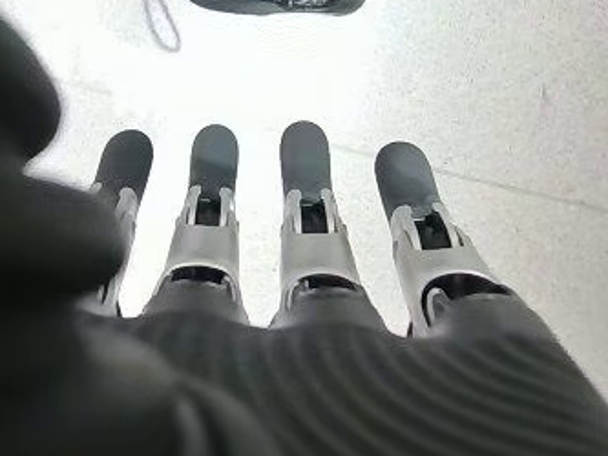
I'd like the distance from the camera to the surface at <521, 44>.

Approximately 523 millimeters.

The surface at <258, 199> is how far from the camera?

Looks like 557 millimeters.

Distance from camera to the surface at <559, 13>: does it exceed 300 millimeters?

yes

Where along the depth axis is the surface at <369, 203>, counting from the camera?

572 millimeters, roughly.

